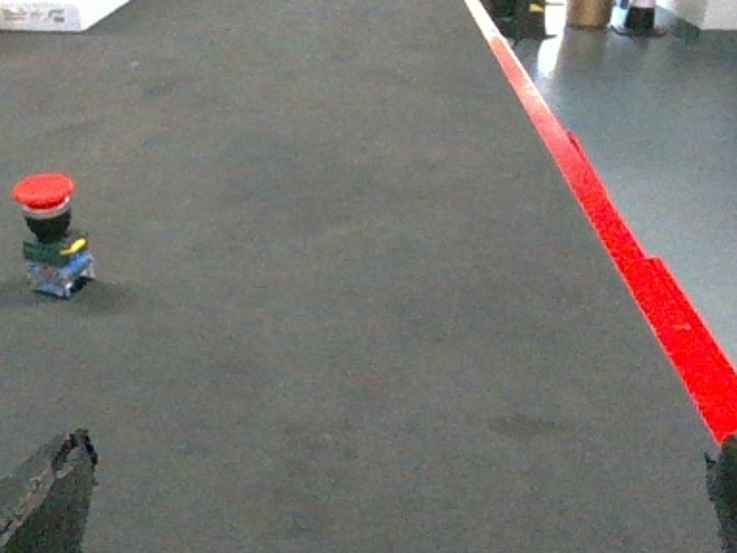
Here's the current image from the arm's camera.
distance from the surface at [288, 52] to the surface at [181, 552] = 85.7 centimetres
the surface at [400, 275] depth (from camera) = 56.8 centimetres
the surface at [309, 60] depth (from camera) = 104.6 centimetres
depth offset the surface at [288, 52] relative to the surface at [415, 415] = 64.9 centimetres
